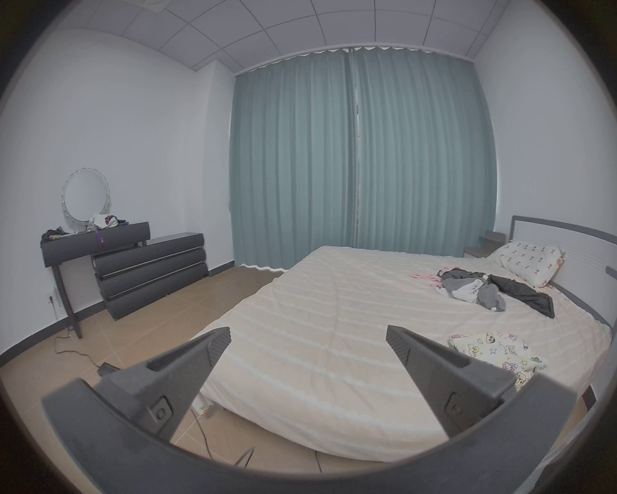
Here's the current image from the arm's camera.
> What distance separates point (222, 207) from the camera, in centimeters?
199.7 cm
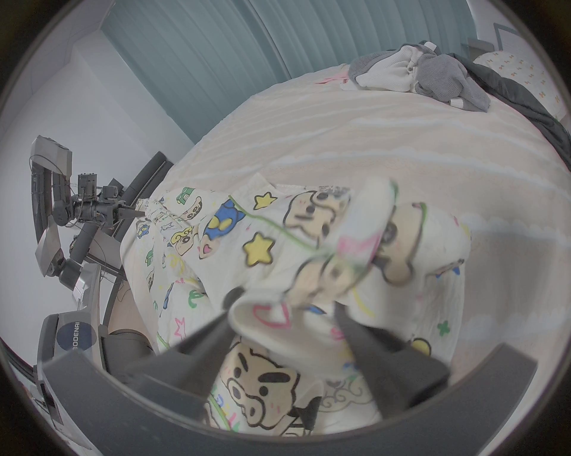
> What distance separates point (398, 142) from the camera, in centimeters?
13.4 cm
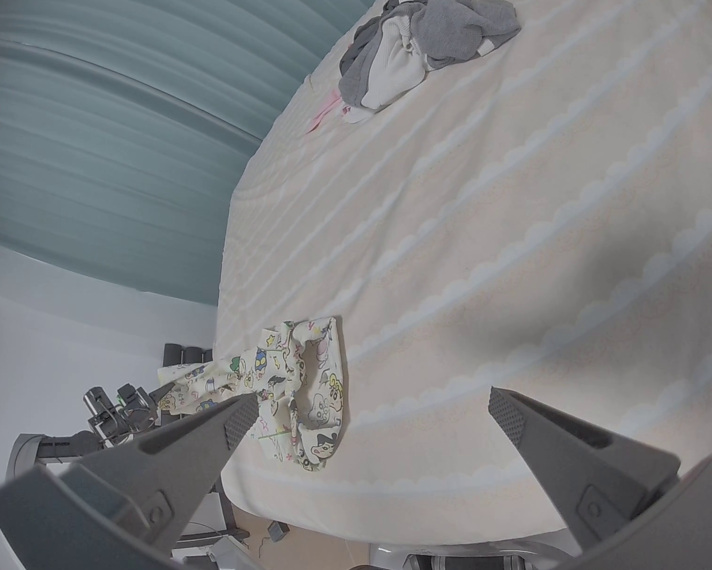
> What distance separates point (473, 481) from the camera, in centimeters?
15.0 cm
